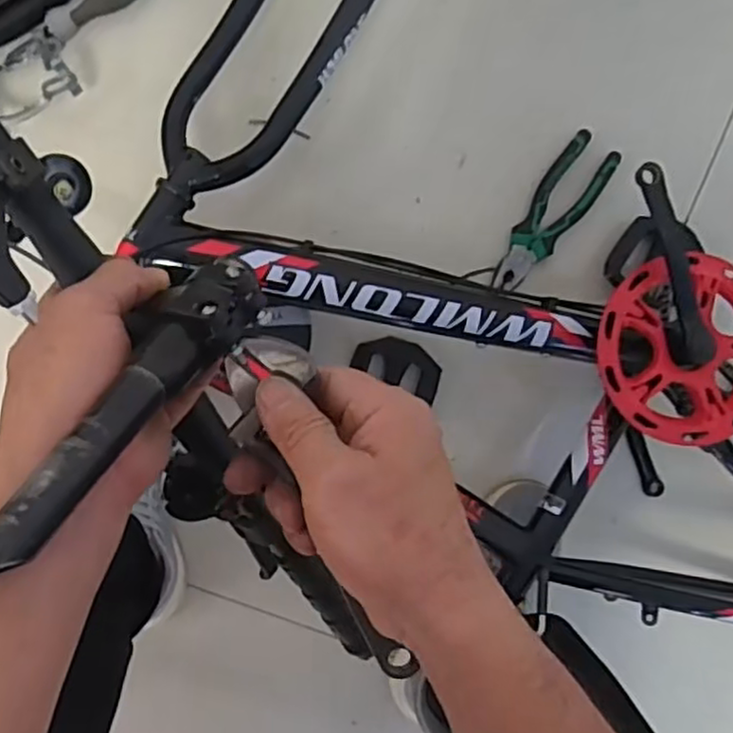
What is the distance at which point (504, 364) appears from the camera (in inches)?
32.24

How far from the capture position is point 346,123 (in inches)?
28.94

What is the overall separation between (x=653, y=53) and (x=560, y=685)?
69.3cm

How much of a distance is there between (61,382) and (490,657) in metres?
0.200

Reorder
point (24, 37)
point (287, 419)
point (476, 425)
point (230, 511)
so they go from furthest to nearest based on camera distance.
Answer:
point (476, 425), point (24, 37), point (230, 511), point (287, 419)

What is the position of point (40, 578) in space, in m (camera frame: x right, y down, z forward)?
(-0.127, 0.082, 0.253)

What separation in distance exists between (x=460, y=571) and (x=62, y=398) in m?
0.174

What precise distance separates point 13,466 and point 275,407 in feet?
0.365

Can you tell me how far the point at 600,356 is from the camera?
63.4cm

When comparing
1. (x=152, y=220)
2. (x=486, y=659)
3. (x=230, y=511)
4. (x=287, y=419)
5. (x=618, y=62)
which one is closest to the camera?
(x=486, y=659)

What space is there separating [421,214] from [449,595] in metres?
0.532

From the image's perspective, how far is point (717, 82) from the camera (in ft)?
2.492

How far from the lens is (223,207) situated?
0.738 meters

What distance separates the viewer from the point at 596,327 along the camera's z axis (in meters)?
0.643

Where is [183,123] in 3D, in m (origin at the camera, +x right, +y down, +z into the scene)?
(-0.170, -0.219, 0.628)

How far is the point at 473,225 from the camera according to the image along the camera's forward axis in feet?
2.439

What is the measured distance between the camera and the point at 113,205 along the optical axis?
28.08 inches

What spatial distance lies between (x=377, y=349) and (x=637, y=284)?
0.836 feet

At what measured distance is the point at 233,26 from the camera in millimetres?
639

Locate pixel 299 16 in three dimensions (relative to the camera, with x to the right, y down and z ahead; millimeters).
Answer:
(-73, -354, 723)

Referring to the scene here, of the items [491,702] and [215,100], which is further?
[215,100]

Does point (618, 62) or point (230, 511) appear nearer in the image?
point (230, 511)

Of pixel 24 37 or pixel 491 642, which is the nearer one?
pixel 491 642
